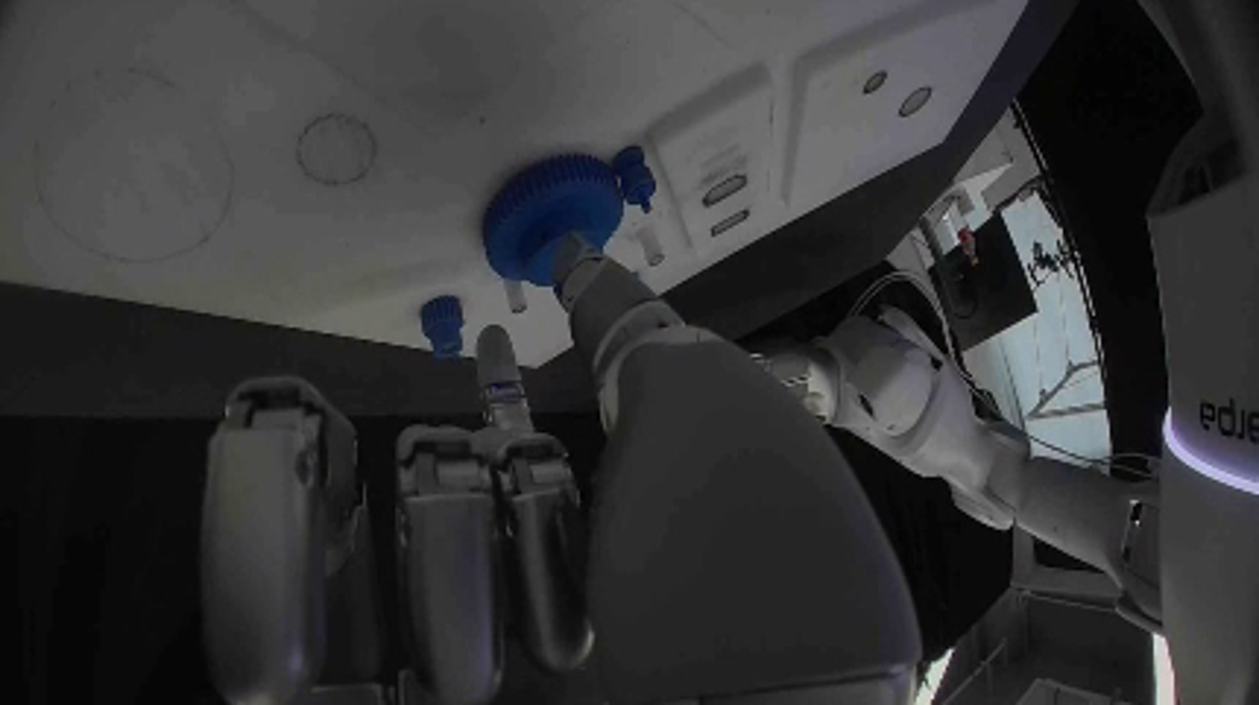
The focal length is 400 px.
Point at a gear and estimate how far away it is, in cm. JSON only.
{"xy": [557, 215], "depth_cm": 14.3}
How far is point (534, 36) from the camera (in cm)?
7.7
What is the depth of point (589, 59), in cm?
10.1
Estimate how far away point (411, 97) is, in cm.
7.8
